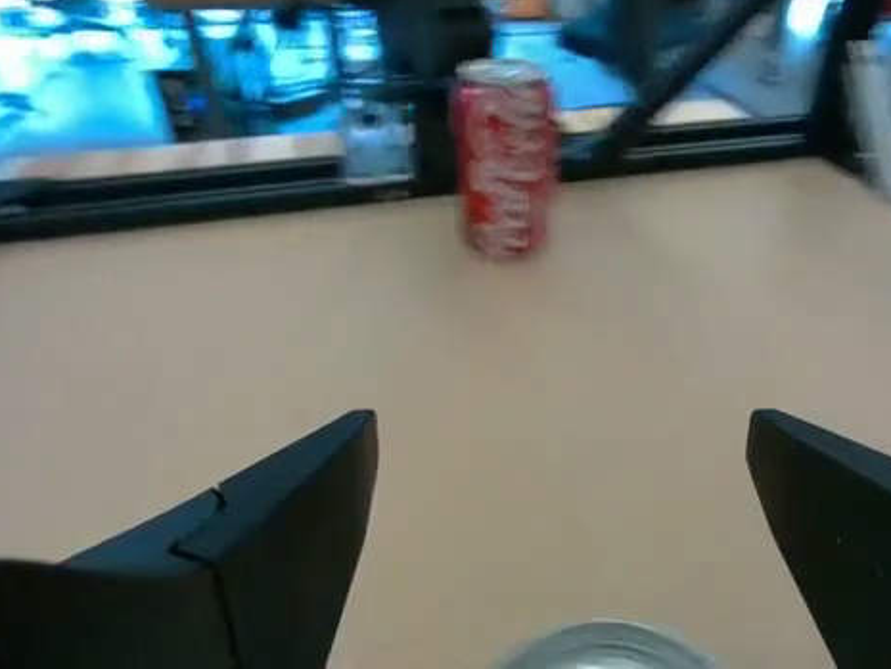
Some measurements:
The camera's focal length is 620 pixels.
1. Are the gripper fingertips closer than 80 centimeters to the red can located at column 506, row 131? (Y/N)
Y
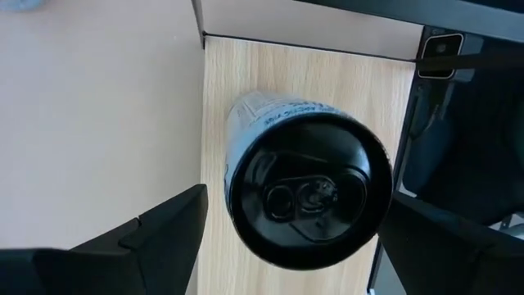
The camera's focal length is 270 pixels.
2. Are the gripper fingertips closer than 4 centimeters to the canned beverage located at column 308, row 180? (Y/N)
Y
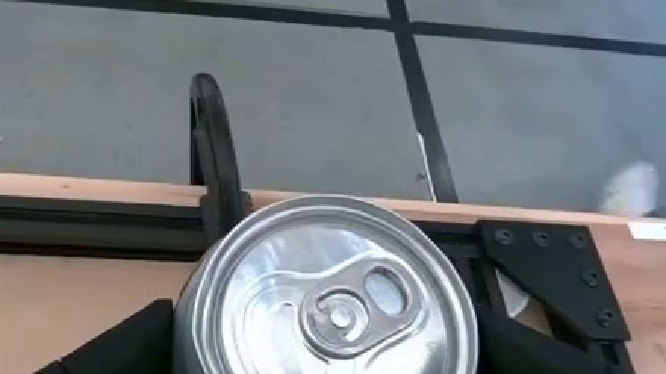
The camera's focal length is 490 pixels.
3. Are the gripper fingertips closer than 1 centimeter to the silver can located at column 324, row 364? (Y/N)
N
